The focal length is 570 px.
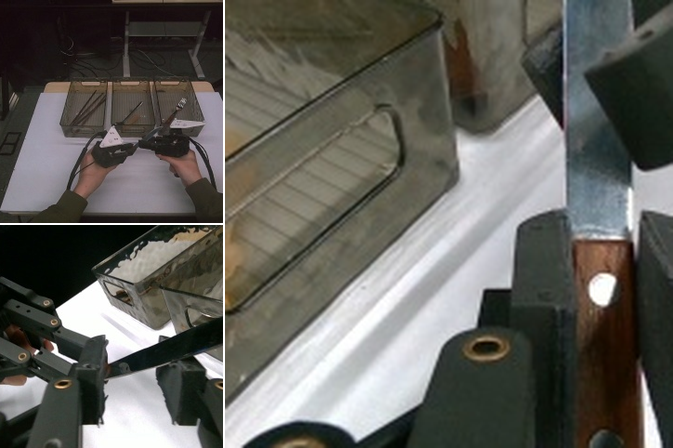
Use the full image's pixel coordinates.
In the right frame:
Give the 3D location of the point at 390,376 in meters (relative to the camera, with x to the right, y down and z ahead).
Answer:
(-0.019, 0.051, 0.197)

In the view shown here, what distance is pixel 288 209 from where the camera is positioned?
9.99 inches

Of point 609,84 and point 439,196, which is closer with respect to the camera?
point 609,84

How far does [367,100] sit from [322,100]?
0.055 feet

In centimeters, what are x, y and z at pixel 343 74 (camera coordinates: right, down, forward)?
(-4.8, -7.1, 28.0)

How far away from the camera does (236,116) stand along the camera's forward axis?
303mm

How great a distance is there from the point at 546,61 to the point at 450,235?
0.432ft

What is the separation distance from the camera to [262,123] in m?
0.297

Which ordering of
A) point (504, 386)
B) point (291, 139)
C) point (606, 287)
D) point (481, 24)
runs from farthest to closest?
1. point (481, 24)
2. point (291, 139)
3. point (606, 287)
4. point (504, 386)

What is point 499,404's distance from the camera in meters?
0.060

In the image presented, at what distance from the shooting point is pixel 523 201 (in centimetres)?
24.5

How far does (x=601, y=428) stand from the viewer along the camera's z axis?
0.082 metres

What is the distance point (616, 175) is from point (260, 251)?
0.174 m

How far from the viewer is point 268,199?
25.9 cm

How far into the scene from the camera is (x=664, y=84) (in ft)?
0.297

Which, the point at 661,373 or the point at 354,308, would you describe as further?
the point at 354,308

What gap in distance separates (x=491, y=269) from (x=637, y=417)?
14.1 cm

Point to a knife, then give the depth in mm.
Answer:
(603, 303), 89 mm
